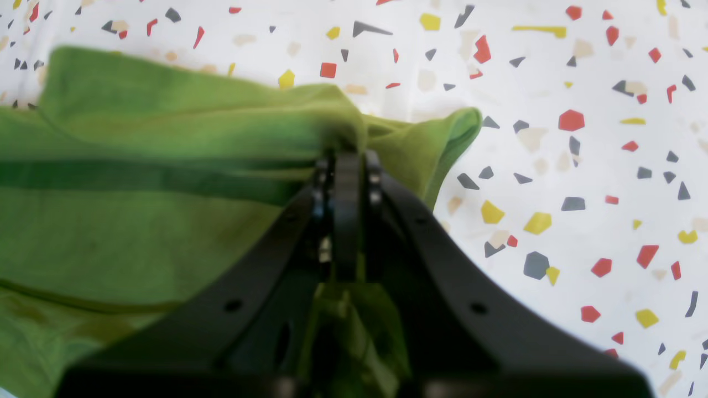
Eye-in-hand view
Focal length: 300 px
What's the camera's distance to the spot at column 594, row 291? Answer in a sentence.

Relative to the camera, the spot at column 594, row 291 sits at a depth of 15.6 centimeters.

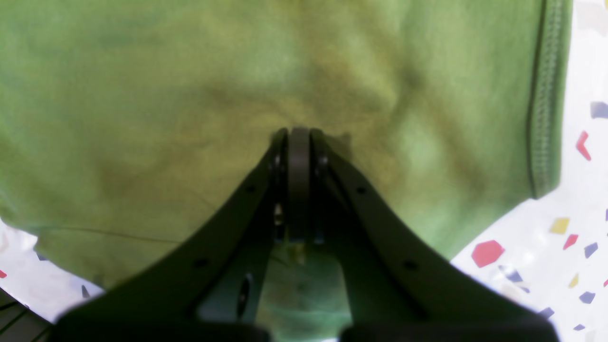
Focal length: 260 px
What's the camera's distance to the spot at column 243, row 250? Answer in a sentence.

Relative to the camera, the spot at column 243, row 250 sits at a depth of 6.5 centimeters.

